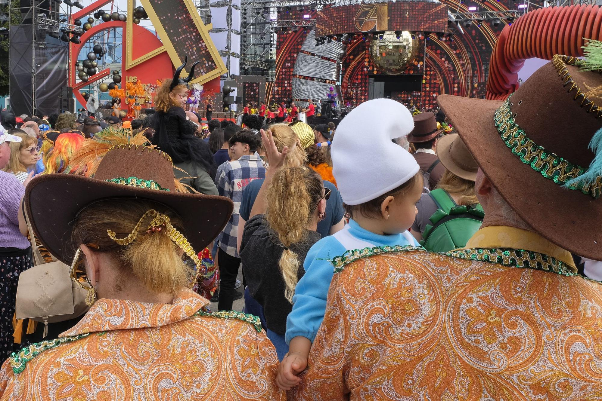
### What's the camera depth reading for the white cap at <371, 151>?
1.69 m

### Which of the beige handbag and the brown felt hat at <119, 182> is at the front, depth-wise?
The brown felt hat

### Depth reading at the point at <568, 241>?
1.38 m

### Give the 3D distance separating the beige handbag at <47, 291> and the point at <403, 219>.
0.97 m

### Depth-wise, the point at <403, 219> or the point at <84, 250>: which comes first?
The point at <84, 250>

### depth of the point at <535, 172>
1.42 m

